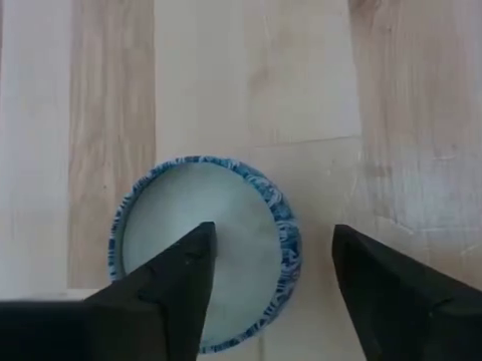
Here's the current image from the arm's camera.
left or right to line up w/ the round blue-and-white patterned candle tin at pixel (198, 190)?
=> Left
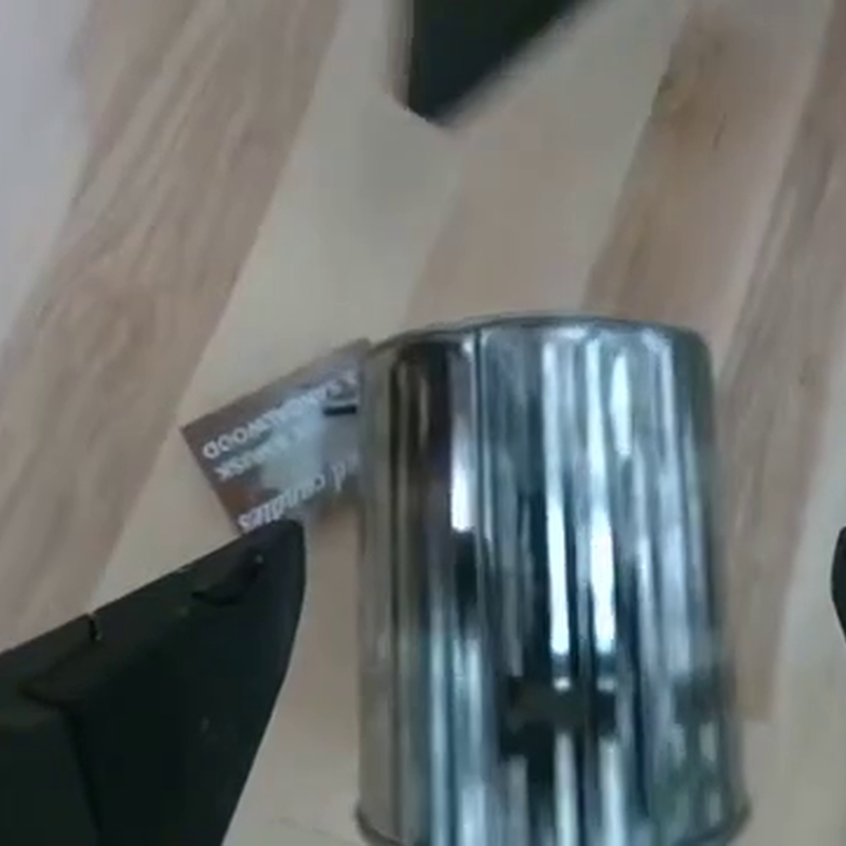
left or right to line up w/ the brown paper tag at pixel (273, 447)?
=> Left
